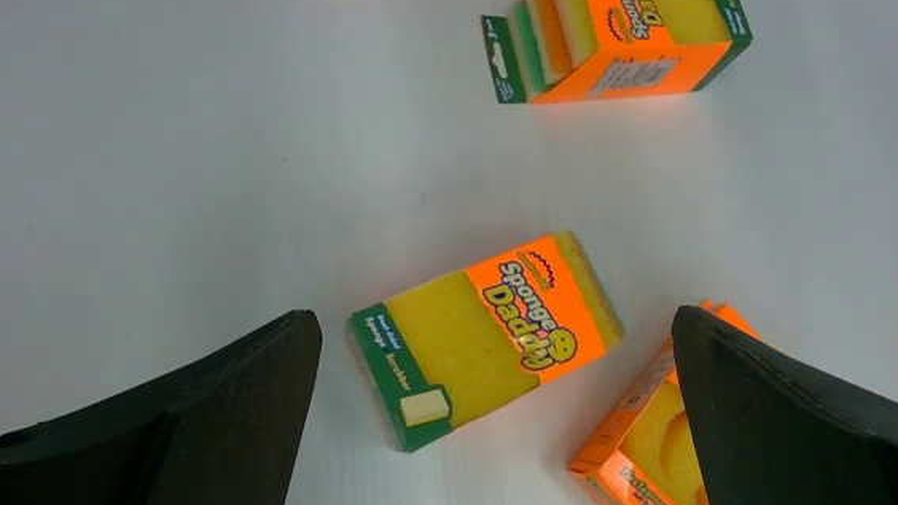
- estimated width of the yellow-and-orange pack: 7 cm
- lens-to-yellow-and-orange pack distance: 31 cm
